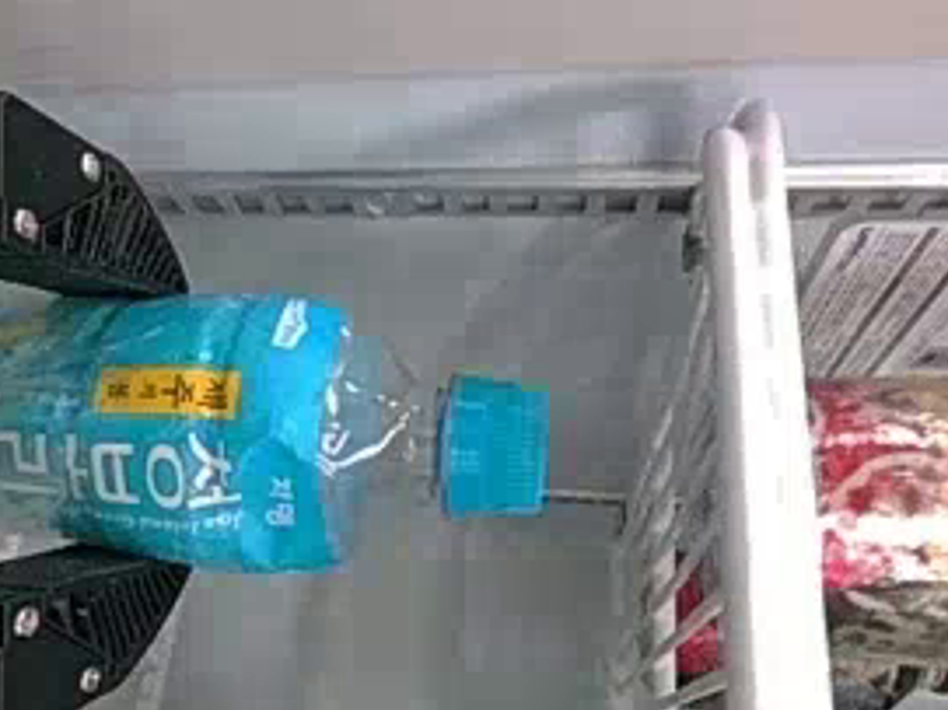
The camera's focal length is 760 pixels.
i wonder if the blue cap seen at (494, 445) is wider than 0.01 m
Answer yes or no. Yes.
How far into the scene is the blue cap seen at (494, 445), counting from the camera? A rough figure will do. 18 cm.
